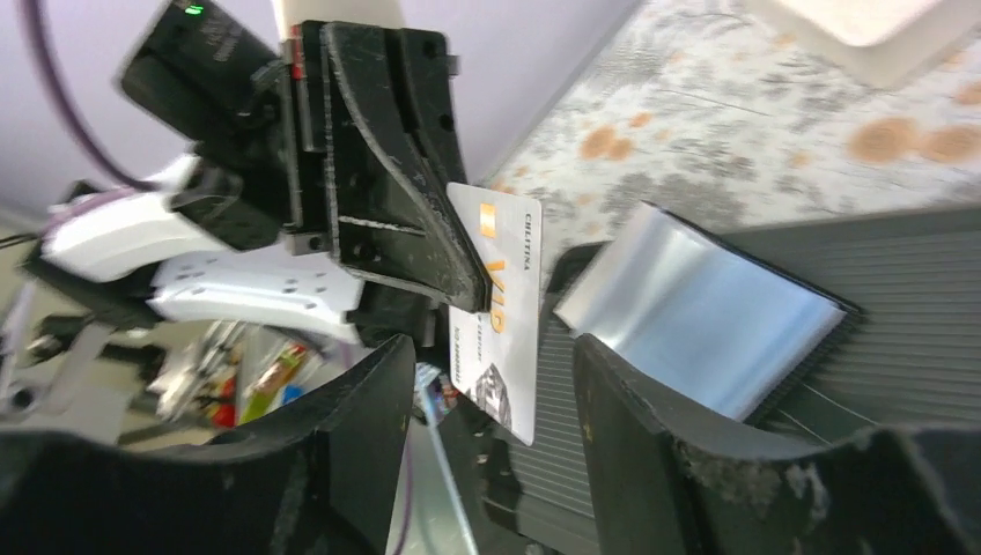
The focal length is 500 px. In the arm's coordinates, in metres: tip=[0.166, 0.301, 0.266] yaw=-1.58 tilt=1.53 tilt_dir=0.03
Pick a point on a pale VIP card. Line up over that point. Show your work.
Pale VIP card: pixel (492, 335)
Spot straight below the gripper: (532, 364)
Offset right in the image ≈ -0.016 m
Offset up in the image ≈ 0.018 m
Image right, in the arm's axes = (cos(yaw), sin(yaw)) = (cos(-1.58), sin(-1.58)) = (-0.009, -1.000)
Image up, in the arm's axes = (-sin(yaw), cos(yaw)) = (1.000, -0.009)
Move = offset right * image right + offset up * image up = -0.016 * (-0.009, -1.000) + 0.018 * (1.000, -0.009) = (0.018, 0.016) m
Goal = tip + move = (0.166, 0.301) + (0.018, 0.016) = (0.184, 0.317) m
Length of the move = sqrt(0.018^2 + 0.016^2) = 0.024 m
Lined up before the move (within 0.02 m)? 0.024 >= 0.02, so no
